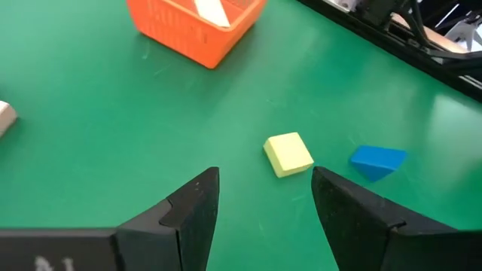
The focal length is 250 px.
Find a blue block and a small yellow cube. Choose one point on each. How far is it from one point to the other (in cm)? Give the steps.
Blue block: at (376, 159), depth ≈ 21.5 cm
Small yellow cube: at (288, 153), depth ≈ 19.6 cm
Gap across the image ≈ 8.2 cm
Depth gap = 21.5 - 19.6 = 1.9 cm
Total distance = sqrt(gap across the image^2 + depth gap^2) = sqrt(8.2^2 + 1.9^2) = 8.4 cm
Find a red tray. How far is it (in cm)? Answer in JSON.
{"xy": [191, 18], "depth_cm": 20.4}
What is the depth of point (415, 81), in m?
0.334
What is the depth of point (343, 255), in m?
0.080
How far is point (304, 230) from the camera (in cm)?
17.9
